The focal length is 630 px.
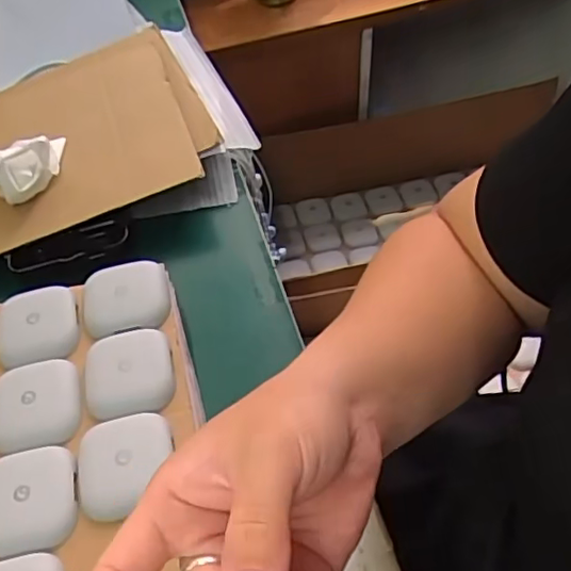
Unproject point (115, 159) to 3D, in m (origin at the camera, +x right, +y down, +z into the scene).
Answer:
(-0.168, -0.123, 0.611)

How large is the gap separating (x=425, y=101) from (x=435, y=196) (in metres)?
0.188

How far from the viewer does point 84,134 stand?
613mm

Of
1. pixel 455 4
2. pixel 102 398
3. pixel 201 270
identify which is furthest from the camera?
pixel 455 4

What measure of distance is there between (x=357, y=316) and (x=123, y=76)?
444 millimetres

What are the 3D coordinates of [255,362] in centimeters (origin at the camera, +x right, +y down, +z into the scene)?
(-2.5, 6.1, 49.0)

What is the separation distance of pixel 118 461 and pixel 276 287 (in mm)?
207

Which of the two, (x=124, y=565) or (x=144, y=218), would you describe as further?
(x=144, y=218)

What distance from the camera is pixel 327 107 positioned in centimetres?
105.5

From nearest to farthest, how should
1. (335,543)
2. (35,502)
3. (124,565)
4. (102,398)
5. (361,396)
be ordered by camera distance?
(124,565), (335,543), (361,396), (35,502), (102,398)

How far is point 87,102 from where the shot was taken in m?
0.622

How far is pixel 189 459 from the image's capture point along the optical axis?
0.225 meters

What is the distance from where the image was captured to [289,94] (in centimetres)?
102.4

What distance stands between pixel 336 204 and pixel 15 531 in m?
0.915

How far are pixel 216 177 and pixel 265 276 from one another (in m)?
0.118

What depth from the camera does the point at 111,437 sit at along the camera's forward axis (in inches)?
15.70

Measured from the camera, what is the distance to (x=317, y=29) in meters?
0.970

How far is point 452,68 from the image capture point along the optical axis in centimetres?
106.9

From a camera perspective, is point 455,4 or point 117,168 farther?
point 455,4

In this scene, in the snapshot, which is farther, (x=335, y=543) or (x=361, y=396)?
(x=361, y=396)

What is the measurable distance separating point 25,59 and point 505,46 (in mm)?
755

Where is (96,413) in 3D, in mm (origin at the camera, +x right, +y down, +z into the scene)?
(-130, 88, 418)

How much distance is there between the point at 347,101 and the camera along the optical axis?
105.8cm
